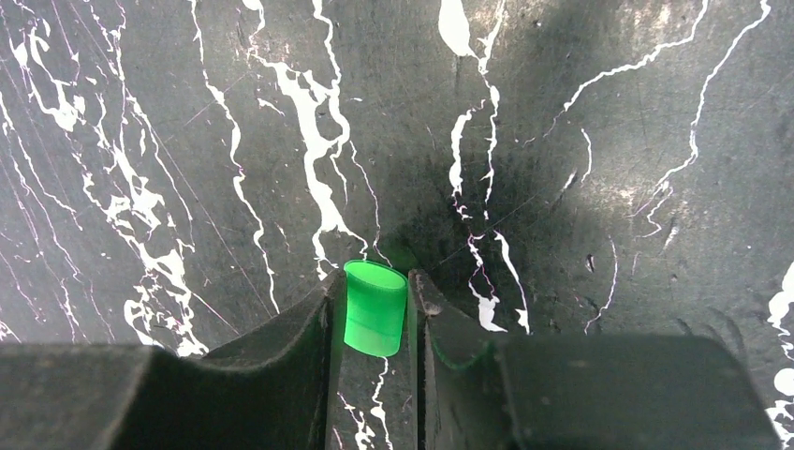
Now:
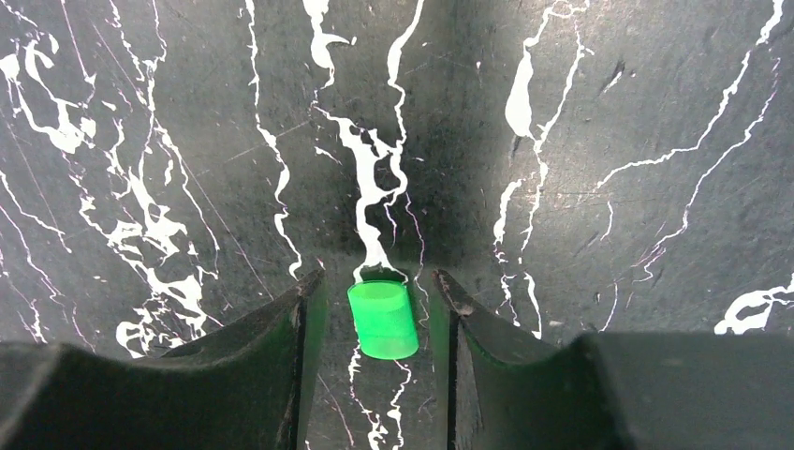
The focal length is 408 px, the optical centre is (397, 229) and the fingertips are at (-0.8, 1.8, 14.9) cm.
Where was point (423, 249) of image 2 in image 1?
[377, 208]
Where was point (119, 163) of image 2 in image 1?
[105, 137]
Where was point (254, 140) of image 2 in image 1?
[205, 98]
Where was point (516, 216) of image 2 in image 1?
[472, 157]
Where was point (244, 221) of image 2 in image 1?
[208, 187]
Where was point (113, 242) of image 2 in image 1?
[111, 217]
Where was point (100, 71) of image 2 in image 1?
[81, 48]
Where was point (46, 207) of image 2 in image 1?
[60, 186]
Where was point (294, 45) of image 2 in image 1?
out of view
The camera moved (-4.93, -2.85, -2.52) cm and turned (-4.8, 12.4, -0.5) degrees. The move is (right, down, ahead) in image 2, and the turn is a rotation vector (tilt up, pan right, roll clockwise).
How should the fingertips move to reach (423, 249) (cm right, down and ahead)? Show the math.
Same point in image 1: (377, 208)
Lens distortion: small
Corrected for the turn = (377, 208) rotated by (4.8, -12.4, 0.5) degrees = (286, 171)
Parallax in x = 286 - 423 = -137 px
Pixels from centre = 286 - 397 = -111 px
Depth = (focal length × move right - pixels from centre × move ahead) / parallax = (408 × (-4.93) - (-111) × (-2.52)) / (-137) = (-2011.44 - 279.72) / (-137) = -2291.16 / (-137) = 16.7 cm
Right of the camera = (x - centre x) × depth / focal length = (423 - 397) × 16.7 / 408 = 1.1 cm
Down from the camera = (y - centre y) × depth / focal length = (249 - 229) × 16.7 / 408 = 0.8 cm
Offset = (right, down, depth) - fingertips = (1.1, 0.8, 16.7) - (-0.8, 1.8, 14.9) = (1.9, -1.0, 1.8) cm
Between the fingers? no
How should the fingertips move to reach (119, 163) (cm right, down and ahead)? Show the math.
Same point in image 1: (105, 137)
Lens distortion: small
Corrected for the turn = (105, 137) rotated by (4.8, -12.4, 0.5) degrees = (-66, 72)
Parallax in x = -66 - 119 = -185 px
Pixels from centre = -66 - 397 = -463 px
Depth = (focal length × move right - pixels from centre × move ahead) / parallax = (408 × (-4.93) - (-463) × (-2.52)) / (-185) = (-2011.44 - 1166.76) / (-185) = -3178.2 / (-185) = 17.2 cm
Right of the camera ≈ -11.9 cm
Down from the camera ≈ -2.8 cm
Offset = (right, down, depth) - fingertips = (-11.9, -2.8, 17.2) - (-0.8, 1.8, 14.9) = (-11.1, -4.6, 2.3) cm
Between the fingers? no
